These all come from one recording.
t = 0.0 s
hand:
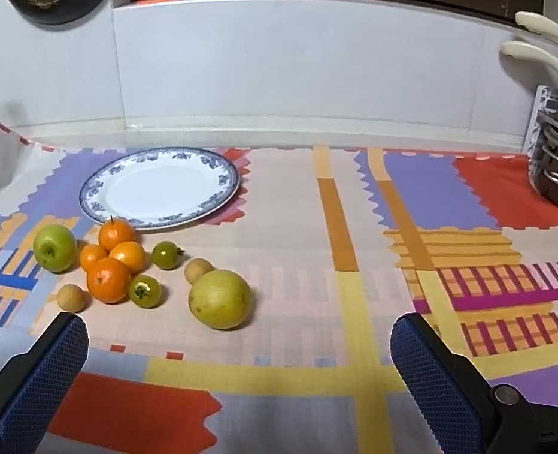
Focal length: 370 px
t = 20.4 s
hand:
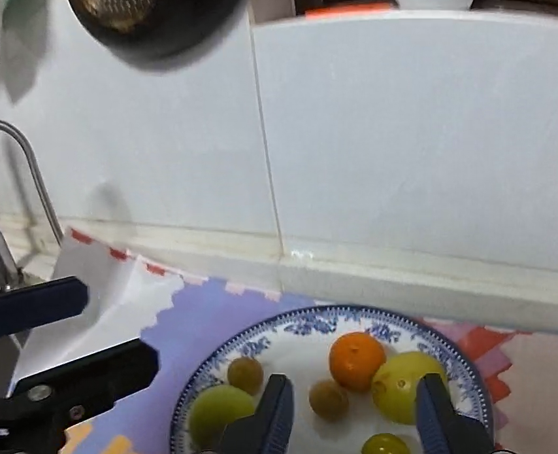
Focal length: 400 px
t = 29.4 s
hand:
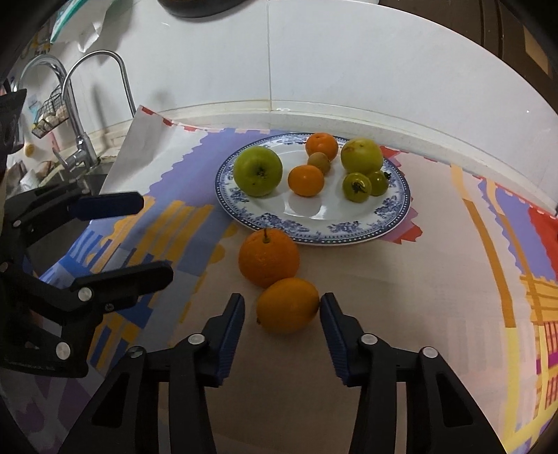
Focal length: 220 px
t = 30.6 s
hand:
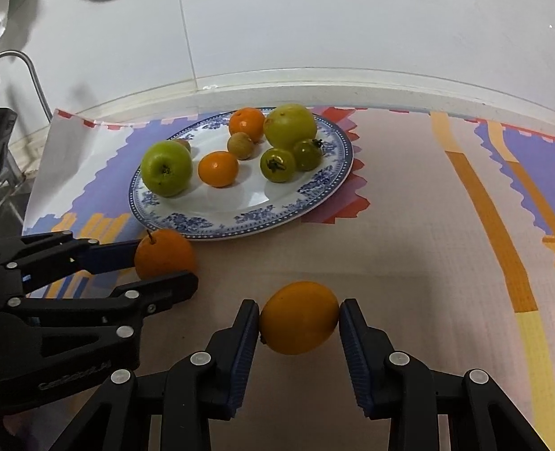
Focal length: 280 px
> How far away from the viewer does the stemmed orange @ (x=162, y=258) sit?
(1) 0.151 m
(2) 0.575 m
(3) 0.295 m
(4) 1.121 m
1
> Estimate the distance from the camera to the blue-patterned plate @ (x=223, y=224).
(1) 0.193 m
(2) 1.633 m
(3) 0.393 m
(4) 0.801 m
1
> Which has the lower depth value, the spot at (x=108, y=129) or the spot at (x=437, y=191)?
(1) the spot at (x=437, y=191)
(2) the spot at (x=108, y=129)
1
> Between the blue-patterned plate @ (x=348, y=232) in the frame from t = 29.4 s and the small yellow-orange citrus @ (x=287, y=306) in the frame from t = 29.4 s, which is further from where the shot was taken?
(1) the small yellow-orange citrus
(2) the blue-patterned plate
2
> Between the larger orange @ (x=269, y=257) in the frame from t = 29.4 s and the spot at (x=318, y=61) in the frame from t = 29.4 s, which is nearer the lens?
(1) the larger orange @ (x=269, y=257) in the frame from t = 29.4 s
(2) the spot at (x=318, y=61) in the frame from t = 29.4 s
1
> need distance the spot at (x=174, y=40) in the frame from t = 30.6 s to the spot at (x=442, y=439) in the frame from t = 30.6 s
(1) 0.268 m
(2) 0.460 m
2
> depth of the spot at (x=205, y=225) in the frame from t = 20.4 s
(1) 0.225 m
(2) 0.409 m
2
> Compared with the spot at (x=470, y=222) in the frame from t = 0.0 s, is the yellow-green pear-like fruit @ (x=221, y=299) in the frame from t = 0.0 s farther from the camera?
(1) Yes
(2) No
2
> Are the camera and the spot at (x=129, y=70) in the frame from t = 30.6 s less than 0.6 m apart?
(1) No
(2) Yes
2
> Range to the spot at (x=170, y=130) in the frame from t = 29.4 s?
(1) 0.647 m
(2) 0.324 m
2
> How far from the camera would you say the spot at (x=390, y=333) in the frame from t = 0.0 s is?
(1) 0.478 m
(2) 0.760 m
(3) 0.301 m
3
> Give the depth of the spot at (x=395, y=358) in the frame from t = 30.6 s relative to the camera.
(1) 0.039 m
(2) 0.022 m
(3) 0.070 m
3
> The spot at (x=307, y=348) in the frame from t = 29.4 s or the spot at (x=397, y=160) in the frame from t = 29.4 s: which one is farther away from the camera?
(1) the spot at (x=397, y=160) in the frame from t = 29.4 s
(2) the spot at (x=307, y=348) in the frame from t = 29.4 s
1
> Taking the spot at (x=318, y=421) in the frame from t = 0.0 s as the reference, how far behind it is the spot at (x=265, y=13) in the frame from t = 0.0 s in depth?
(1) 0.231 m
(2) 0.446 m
1
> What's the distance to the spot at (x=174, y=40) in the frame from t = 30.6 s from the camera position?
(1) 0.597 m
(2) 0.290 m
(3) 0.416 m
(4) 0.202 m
2
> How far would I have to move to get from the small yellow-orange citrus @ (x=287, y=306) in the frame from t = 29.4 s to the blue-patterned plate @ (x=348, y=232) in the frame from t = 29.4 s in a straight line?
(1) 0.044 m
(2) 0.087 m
2
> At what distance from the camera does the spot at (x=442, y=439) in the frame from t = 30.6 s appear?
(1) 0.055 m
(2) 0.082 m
2
